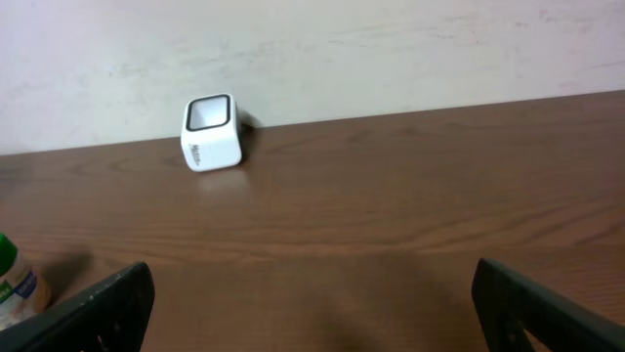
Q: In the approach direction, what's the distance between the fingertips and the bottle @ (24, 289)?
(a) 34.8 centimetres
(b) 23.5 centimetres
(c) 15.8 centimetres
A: c
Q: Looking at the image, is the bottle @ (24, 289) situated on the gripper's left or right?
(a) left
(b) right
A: a
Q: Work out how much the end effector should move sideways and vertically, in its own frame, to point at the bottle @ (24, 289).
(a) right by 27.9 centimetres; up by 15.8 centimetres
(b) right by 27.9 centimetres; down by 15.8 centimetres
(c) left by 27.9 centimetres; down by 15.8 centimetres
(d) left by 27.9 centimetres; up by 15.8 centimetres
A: c
